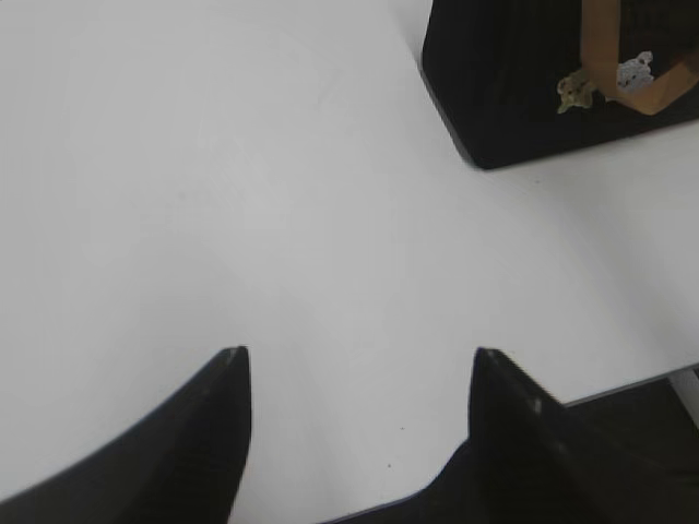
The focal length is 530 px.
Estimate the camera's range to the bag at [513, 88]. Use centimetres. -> It's roughly 36.2 centimetres from the lens.
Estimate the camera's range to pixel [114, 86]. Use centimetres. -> It's roughly 47.0 centimetres from the lens.
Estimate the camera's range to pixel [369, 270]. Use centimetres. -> It's roughly 36.7 centimetres from the lens.
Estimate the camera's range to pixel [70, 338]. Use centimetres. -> It's roughly 33.3 centimetres from the lens.
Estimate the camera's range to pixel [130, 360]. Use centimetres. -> It's roughly 32.6 centimetres from the lens.
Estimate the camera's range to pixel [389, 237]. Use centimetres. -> It's roughly 38.2 centimetres from the lens.
